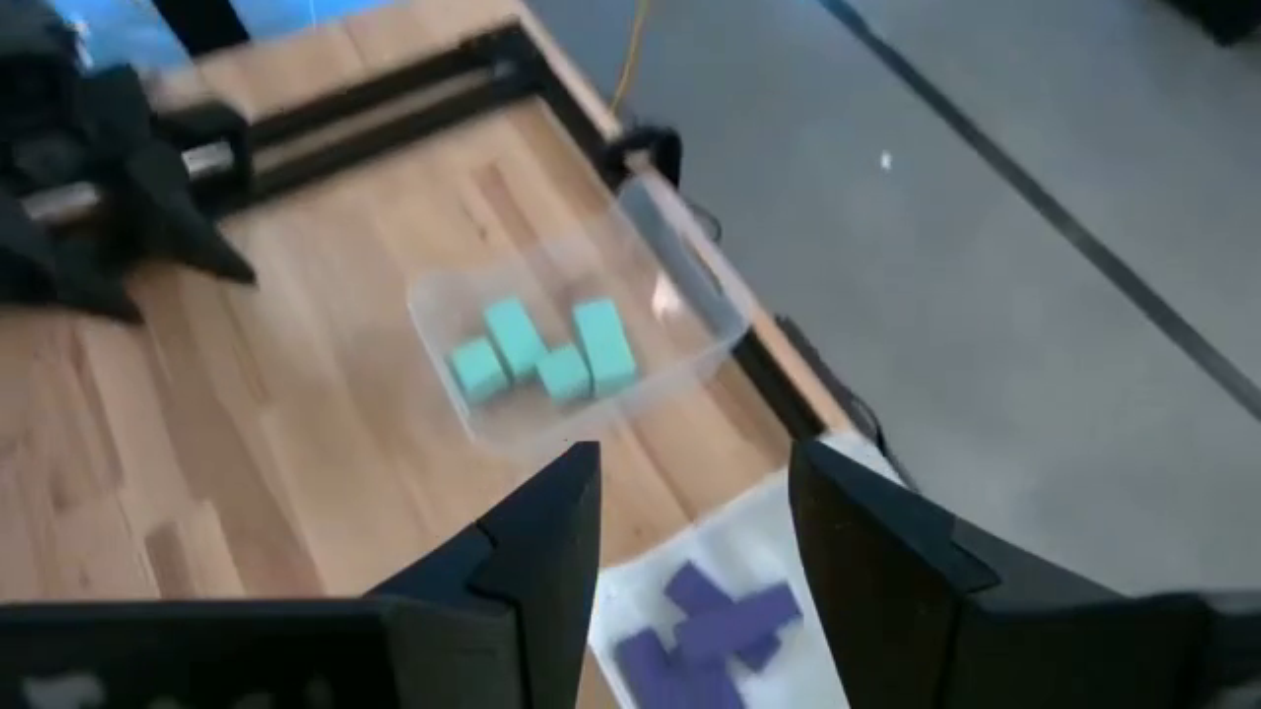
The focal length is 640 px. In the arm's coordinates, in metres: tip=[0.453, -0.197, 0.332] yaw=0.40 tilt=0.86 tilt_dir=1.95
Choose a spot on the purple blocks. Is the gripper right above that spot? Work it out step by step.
Purple blocks: at (702, 619)
Spot straight below the gripper: (645, 633)
Error right in the picture ~ 0.034 m
Error up in the picture ~ 0.007 m
Picture right, in the arm's axes = (cos(yaw), sin(yaw)) = (cos(0.40), sin(0.40)) = (0.921, 0.389)
Picture up, in the arm's axes = (-sin(yaw), cos(yaw)) = (-0.389, 0.921)
Move = error right * picture right + error up * picture up = 0.034 * (0.921, 0.389) + 0.007 * (-0.389, 0.921) = (0.029, 0.020) m
Goal = tip + move = (0.453, -0.197) + (0.029, 0.020) = (0.482, -0.177) m
Distance to move = sqrt(0.029**2 + 0.020**2) = 0.035 m
Lined up (within 0.02 m)? 0.035 >= 0.02, so no
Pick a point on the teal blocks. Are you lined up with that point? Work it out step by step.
Teal blocks: at (566, 375)
Spot straight below the gripper: (645, 633)
Error right in the picture ~ -0.054 m
Error up in the picture ~ 0.159 m
Picture right, in the arm's axes = (cos(yaw), sin(yaw)) = (cos(0.40), sin(0.40)) = (0.921, 0.389)
Picture up, in the arm's axes = (-sin(yaw), cos(yaw)) = (-0.389, 0.921)
Move = error right * picture right + error up * picture up = -0.054 * (0.921, 0.389) + 0.159 * (-0.389, 0.921) = (-0.112, 0.125) m
Goal = tip + move = (0.453, -0.197) + (-0.112, 0.125) = (0.341, -0.072) m
Distance to move = sqrt((-0.112)**2 + 0.125**2) = 0.168 m
Lined up (within 0.02 m)? 0.168 >= 0.02, so no
